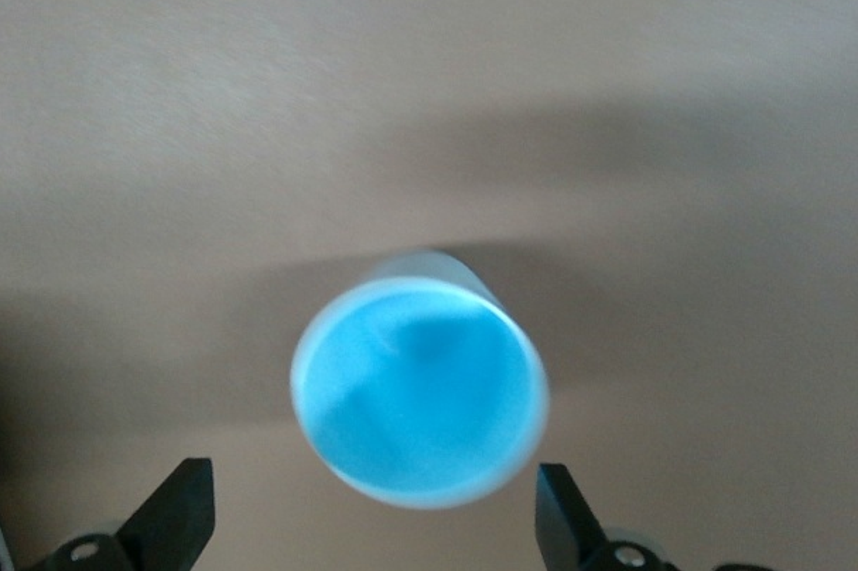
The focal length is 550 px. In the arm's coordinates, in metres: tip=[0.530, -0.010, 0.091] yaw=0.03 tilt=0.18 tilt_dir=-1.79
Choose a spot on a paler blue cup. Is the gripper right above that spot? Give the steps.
Paler blue cup: at (420, 383)
Going straight down, the gripper lands at: (389, 407)
Offset right in the image ~ 0.011 m
Offset up in the image ~ -0.001 m
Image right, in the arm's axes = (cos(yaw), sin(yaw)) = (cos(0.03), sin(0.03)) = (1.000, 0.030)
Image up, in the arm's axes = (-sin(yaw), cos(yaw)) = (-0.030, 1.000)
Move = offset right * image right + offset up * image up = 0.011 * (1.000, 0.030) + (-0.001) * (-0.030, 1.000) = (0.011, -0.001) m
New position = tip + move = (0.530, -0.010) + (0.011, -0.001) = (0.541, -0.011) m
Distance to move = sqrt(0.011**2 + (-0.001)**2) = 0.011 m
Lined up (within 0.02 m)? 0.011 < 0.02, so yes
